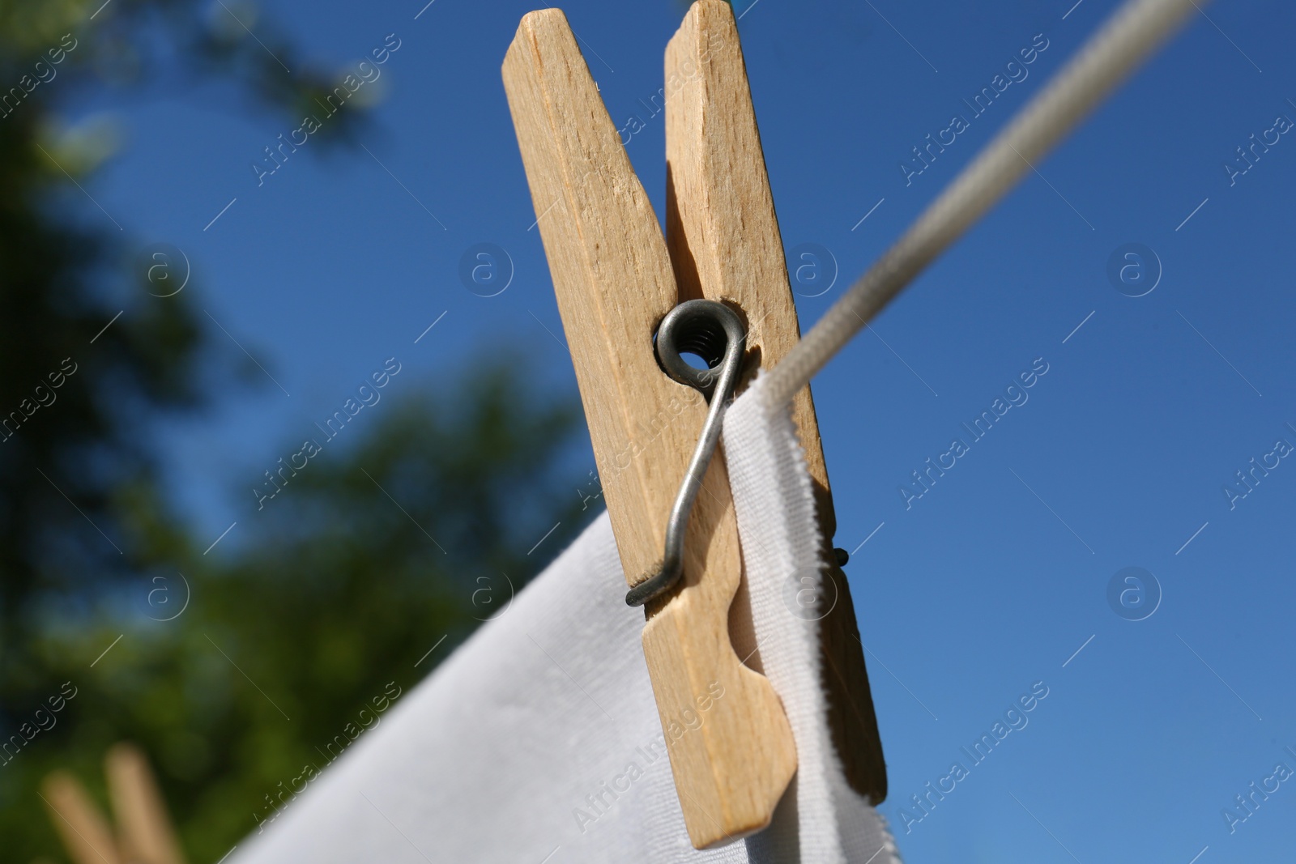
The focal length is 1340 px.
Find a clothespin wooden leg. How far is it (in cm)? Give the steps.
Location: (645, 436)
Edges: (535, 15), (749, 832)
Apparent span = √((749 - 535)² + (832 - 15)²) = 845 px
True span ≈ 7.2 cm
Depth = focal length · true span / apparent span = 1340 · 7.2 / 845 = 11.4 cm
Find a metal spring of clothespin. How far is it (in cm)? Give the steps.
Location: (717, 388)
Edges: (660, 595), (714, 302)
Apparent span = √((714 - 660)² + (595 - 302)²) = 298 px
True span ≈ 2.6 cm
Depth = focal length · true span / apparent span = 1340 · 2.6 / 298 = 11.7 cm
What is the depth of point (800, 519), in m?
0.109
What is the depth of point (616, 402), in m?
0.114
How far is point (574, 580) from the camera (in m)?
0.139
